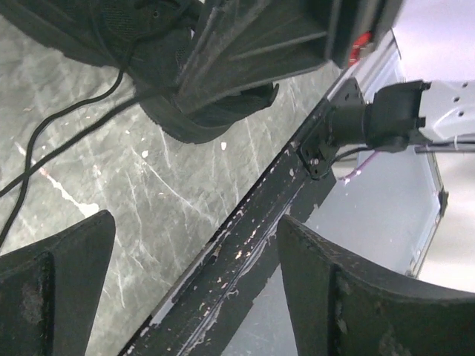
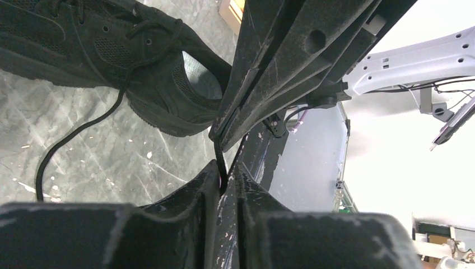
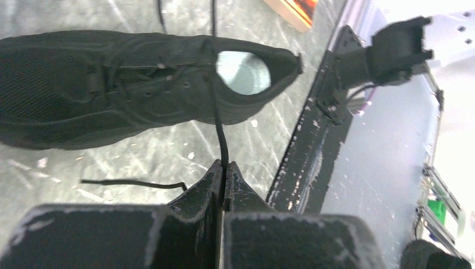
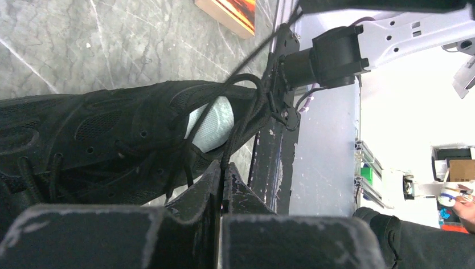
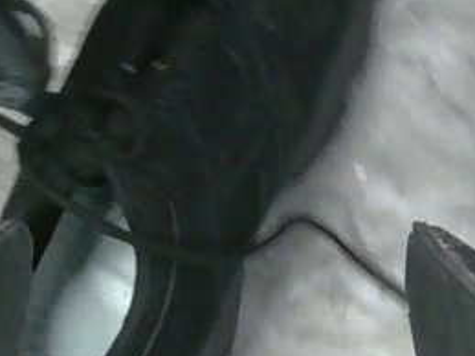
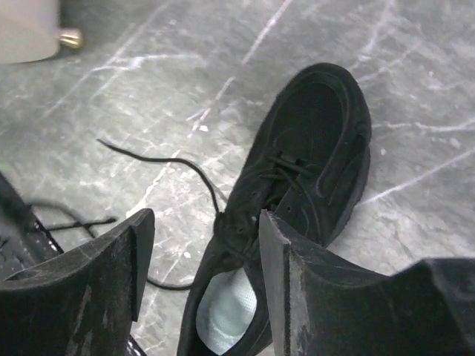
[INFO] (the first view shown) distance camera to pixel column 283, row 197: 478 millimeters
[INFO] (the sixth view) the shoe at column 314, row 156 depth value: 247 millimeters
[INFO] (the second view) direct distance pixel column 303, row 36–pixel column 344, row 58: 48 millimeters
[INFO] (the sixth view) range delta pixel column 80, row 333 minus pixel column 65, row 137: -347 millimeters
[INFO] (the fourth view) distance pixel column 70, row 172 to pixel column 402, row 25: 391 millimeters
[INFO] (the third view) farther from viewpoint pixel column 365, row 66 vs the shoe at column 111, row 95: Pixel column 365, row 66
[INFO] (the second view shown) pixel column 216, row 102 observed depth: 247 millimeters
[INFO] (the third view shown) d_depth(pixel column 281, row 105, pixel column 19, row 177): 178 millimeters
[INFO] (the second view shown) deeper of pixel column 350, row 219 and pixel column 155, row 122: Pixel column 155, row 122
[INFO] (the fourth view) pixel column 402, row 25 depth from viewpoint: 317 millimeters
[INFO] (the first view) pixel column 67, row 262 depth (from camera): 95 millimeters
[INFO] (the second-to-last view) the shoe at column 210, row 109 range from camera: 270 millimeters
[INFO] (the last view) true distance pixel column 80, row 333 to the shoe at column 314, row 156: 207 millimeters
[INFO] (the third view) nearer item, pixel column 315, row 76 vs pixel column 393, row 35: Pixel column 393, row 35
